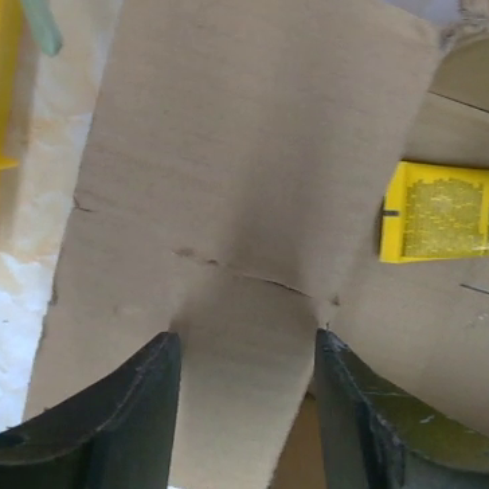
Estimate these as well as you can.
Would you agree or disagree that, from the camera's view, the yellow tube at (445, 212) is not on the gripper's right?
Answer: disagree
To drag the yellow tube at (445, 212) toward the middle of the image, which side of it do you hold, right or left?
Answer: left
